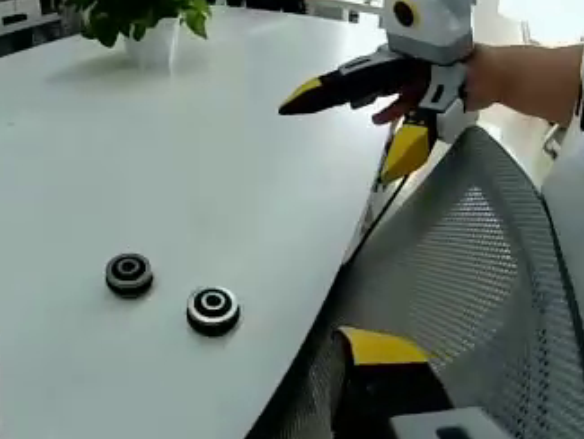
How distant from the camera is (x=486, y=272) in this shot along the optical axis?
23.0cm

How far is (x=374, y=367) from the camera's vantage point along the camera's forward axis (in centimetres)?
9.3

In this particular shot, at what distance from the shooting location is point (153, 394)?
251mm

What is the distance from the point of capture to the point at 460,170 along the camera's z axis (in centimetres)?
29.3

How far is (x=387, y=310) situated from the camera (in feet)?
1.00

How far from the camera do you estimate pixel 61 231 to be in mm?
360

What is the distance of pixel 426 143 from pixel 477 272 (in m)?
0.11

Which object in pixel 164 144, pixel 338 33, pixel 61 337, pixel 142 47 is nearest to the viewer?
pixel 61 337

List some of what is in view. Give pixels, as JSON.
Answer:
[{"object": "mesh chair", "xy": [475, 301]}]

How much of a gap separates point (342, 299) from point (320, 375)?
9.3 cm

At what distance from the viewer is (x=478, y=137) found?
0.28 metres

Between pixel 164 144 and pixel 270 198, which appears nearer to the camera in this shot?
pixel 270 198

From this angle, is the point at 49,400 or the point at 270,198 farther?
the point at 270,198

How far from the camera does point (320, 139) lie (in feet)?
2.03

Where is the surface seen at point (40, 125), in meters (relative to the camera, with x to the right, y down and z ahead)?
(-0.438, -0.161, 0.547)

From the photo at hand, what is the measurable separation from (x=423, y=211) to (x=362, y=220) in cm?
15.0

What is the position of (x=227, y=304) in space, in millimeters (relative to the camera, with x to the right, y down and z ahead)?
(-51, 72, 310)

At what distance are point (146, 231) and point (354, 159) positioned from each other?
0.33m
